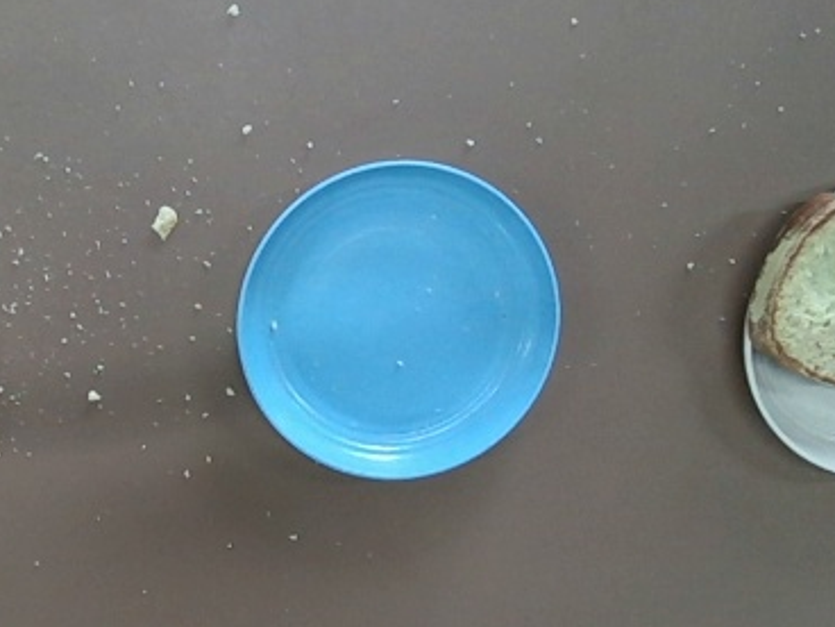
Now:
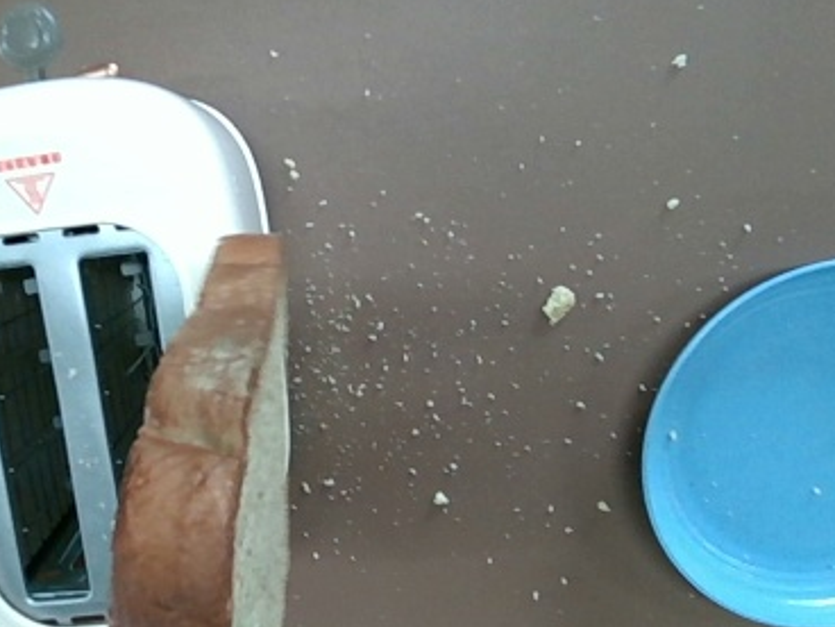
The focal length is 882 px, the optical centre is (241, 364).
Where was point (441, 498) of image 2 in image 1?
[94, 396]
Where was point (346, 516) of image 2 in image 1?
[17, 418]
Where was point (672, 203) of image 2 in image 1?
[246, 129]
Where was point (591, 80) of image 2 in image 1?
[164, 31]
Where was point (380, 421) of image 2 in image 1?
[33, 333]
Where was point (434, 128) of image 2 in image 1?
[41, 80]
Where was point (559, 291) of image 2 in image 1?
[163, 211]
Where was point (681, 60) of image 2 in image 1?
[235, 9]
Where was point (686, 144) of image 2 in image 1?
[250, 79]
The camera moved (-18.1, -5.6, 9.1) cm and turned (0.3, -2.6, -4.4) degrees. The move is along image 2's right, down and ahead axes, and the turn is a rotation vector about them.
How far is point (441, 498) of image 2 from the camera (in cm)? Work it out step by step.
Match in image 1: (94, 396)
Lens distortion: small
With the camera's turn undone = (94, 396) rotated by (-0.3, 2.6, 4.4) degrees = (133, 391)
Parallax in x = 133 - 441 = -308 px
Pixels from centre = 133 - 241 = -108 px
Depth = (focal length × move right - pixels from centre × move ahead) / parallax = (882 × (-18.1) - (-108) × 9.1) / (-308) = (-15964.2 - (-982.8)) / (-308) = -14981.4 / (-308) = 48.6 cm
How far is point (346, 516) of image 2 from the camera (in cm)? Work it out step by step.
Match in image 1: (17, 418)
Lens distortion: small
With the camera's turn undone = (17, 418) rotated by (-0.3, 2.6, 4.4) degrees = (55, 406)
Parallax in x = 55 - 346 = -291 px
Pixels from centre = 55 - 241 = -186 px
Depth = (focal length × move right - pixels from centre × move ahead) / parallax = (882 × (-18.1) - (-186) × 9.1) / (-291) = (-15964.2 - (-1692.6)) / (-291) = -14271.6 / (-291) = 49.0 cm
